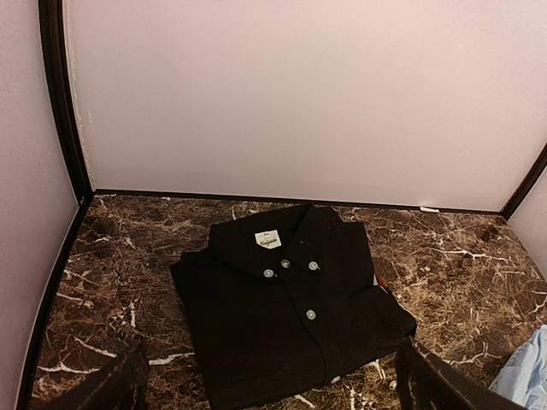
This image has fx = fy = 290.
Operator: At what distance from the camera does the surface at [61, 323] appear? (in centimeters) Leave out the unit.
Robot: 32.2
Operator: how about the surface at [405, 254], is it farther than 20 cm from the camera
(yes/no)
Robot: Yes
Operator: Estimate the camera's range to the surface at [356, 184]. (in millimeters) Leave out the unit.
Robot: 616
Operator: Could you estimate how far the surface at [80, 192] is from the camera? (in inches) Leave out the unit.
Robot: 20.6
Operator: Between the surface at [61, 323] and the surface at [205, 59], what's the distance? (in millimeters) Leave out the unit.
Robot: 451
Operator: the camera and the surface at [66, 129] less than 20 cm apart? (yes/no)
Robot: No
